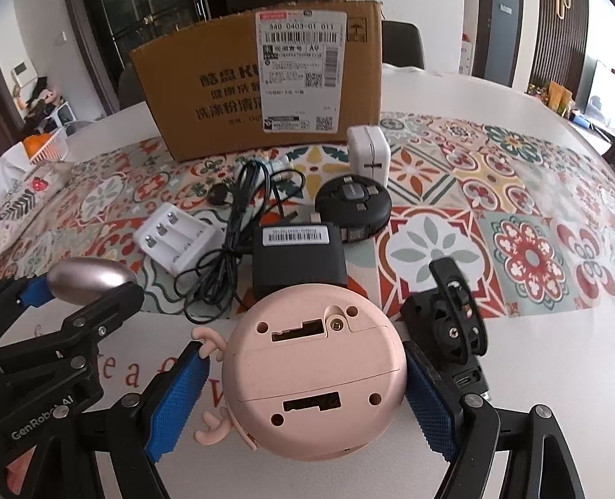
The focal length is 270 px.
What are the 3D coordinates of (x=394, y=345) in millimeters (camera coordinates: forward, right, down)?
(91, 32, 34)

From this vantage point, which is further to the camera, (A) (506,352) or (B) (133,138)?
(B) (133,138)

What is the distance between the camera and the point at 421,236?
18.8cm

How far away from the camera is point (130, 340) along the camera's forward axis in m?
0.155

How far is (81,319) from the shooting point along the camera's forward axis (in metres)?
0.089

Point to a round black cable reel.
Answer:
(352, 207)

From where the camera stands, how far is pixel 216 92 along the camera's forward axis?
21.8cm

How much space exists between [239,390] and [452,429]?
69 mm

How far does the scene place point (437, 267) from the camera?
11.4 cm

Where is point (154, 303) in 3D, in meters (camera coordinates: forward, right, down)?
(0.173, -0.111, 0.037)

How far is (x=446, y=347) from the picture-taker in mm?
110

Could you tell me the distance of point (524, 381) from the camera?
11.4 centimetres

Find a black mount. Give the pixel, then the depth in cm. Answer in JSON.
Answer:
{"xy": [452, 315], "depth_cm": 10.6}

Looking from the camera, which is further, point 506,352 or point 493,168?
point 493,168

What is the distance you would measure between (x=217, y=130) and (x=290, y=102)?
0.081 metres

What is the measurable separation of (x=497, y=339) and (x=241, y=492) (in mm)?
174

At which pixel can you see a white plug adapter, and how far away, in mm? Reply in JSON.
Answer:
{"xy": [368, 155], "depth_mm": 190}

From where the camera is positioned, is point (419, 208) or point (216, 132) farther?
point (216, 132)

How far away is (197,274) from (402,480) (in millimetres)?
175

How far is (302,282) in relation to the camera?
0.461ft

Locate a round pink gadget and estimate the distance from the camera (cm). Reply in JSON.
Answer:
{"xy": [313, 373], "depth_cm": 8.5}
